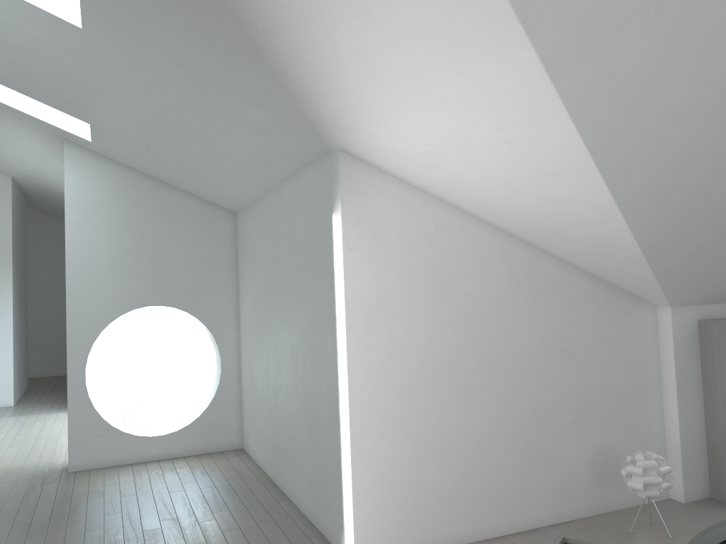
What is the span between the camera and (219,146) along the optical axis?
485cm

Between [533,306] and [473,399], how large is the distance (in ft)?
2.65

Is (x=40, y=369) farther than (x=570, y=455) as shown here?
Yes

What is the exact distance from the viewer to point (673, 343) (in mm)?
4793

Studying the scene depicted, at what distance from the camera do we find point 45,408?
10068 millimetres

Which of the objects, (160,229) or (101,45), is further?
(160,229)

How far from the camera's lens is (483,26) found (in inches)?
90.7

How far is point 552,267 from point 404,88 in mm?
2184

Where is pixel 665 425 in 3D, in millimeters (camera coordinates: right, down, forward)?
(2343, 1335, 4869)

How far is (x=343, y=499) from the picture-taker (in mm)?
4011

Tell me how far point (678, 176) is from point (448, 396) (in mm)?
1942

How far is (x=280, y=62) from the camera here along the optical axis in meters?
3.14

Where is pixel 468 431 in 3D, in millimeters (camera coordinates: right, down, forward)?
(705, 1197, 4211)

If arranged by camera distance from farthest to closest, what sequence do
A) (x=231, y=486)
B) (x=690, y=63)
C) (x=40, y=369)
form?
(x=40, y=369)
(x=231, y=486)
(x=690, y=63)

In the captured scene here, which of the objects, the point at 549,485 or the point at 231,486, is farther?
the point at 231,486

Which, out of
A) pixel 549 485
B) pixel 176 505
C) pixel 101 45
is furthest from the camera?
pixel 176 505

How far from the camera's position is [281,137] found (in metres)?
4.17

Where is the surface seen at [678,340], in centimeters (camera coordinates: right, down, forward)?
(241, 67, 481)

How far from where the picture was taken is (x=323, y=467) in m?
4.37

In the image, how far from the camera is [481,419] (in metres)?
4.25

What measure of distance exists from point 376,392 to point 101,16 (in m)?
2.68

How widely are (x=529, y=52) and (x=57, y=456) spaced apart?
6.76 m

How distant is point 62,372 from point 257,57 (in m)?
13.4
